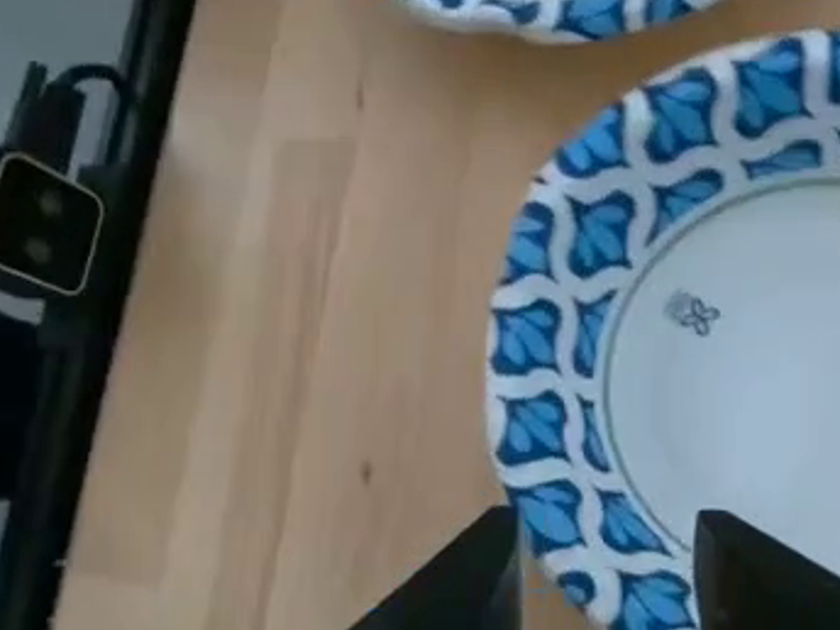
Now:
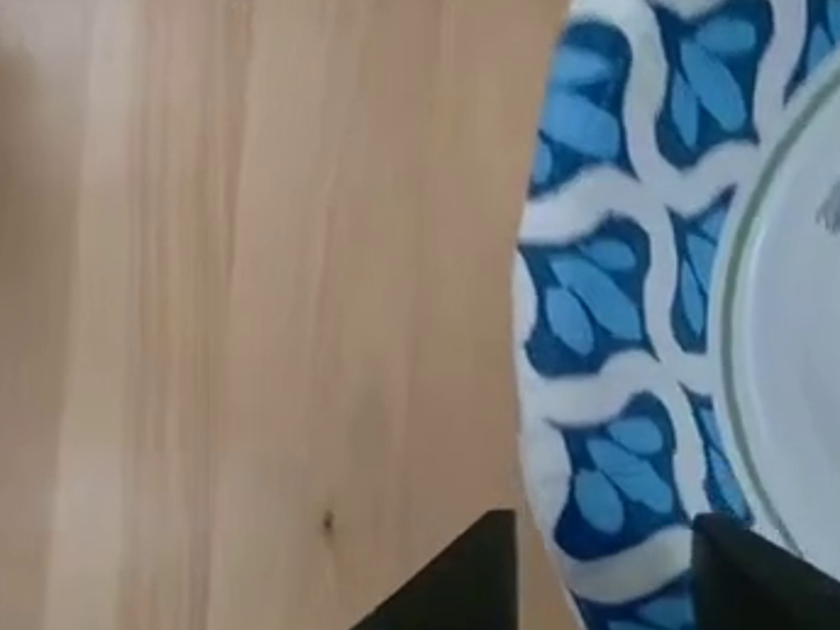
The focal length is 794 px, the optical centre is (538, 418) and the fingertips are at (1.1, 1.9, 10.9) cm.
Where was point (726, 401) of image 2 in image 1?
[602, 405]
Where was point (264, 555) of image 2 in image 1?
[324, 490]
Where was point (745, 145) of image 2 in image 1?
[621, 268]
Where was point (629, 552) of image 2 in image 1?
[532, 463]
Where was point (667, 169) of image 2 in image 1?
[574, 278]
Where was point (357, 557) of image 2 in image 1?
[384, 492]
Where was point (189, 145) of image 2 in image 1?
[304, 232]
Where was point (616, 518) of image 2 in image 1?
[527, 446]
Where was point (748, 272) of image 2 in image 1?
[621, 336]
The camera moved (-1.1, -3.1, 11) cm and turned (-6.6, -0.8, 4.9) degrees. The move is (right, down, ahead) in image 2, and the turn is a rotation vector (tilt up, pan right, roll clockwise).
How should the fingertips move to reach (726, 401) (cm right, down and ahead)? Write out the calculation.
Match in image 1: (602, 405)
Lens distortion: small
Corrected for the turn = (602, 405) rotated by (6.6, 0.8, -4.9) degrees = (608, 307)
Parallax in x = 608 − 726 = -118 px
Pixels from centre = 608 − 538 = 70 px
Depth = (focal length × move right − pixels from centre × move ahead) / parallax = (794 × (-1.1) − 70 × 11) / (-118) = (-873.4 − 770) / (-118) = -1643.4 / (-118) = 13.9 cm
Right of the camera = (x − centre x) × depth / focal length = (726 − 538) × 13.9 / 794 = 3.3 cm
Down from the camera = (y − centre y) × depth / focal length = (401 − 418) × 13.9 / 794 = -0.3 cm
Offset = (right, down, depth) − fingertips = (3.3, -0.3, 13.9) − (1.1, 1.9, 10.9) = (2.2, -2.2, 3.0) cm
Is that point where the fingertips would close? no
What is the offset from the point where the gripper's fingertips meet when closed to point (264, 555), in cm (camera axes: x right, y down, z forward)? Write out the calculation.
Match in image 1: (324, 490)
Lens distortion: small
Corrected for the turn = (324, 490) rotated by (6.6, 0.8, -4.9) degrees = (340, 416)
Parallax in y = 416 − 555 = -139 px
Pixels from centre = 416 − 418 = -2 px
Depth = (focal length × move down − pixels from centre × move ahead) / parallax = (794 × (-3.1) − (-2) × 11) / (-139) = (-2461.4 − (-22)) / (-139) = -2439.4 / (-139) = 17.5 cm
Right of the camera = (x − centre x) × depth / focal length = (264 − 538) × 17.5 / 794 = -6.0 cm
Down from the camera = (y − centre y) × depth / focal length = (555 − 418) × 17.5 / 794 = 3.0 cm
Offset = (right, down, depth) − fingertips = (-6.0, 3.0, 17.5) − (1.1, 1.9, 10.9) = (-7.1, 1.1, 6.6) cm
Is that point where the fingertips would close? no
